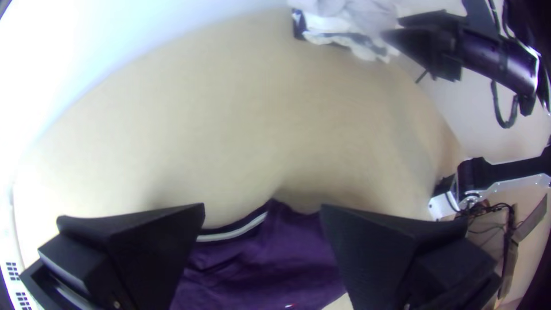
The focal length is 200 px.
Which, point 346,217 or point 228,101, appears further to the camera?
point 228,101

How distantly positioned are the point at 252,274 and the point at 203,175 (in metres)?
0.15

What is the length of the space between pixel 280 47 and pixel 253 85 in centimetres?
14.3

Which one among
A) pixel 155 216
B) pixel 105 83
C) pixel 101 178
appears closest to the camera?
pixel 155 216

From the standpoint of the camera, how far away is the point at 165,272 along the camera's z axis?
6.5cm

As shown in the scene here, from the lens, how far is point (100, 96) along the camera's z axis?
32.1cm

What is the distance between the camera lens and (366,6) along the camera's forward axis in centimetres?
27.6

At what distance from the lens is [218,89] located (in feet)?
1.12

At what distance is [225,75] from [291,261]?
1.104 ft

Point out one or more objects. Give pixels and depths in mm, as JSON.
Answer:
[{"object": "purple-looking shirt", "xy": [259, 258], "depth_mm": 219}]

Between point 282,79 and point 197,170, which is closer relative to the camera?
point 197,170

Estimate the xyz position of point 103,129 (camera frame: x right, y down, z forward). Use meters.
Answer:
(-0.309, -0.058, 0.292)

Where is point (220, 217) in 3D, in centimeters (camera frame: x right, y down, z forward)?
(-5.7, 8.0, 25.8)

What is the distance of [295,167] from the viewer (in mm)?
295

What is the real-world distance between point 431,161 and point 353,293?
435 millimetres

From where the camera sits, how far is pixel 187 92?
334 mm

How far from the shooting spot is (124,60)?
42.2cm

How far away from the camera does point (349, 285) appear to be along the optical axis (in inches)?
2.83
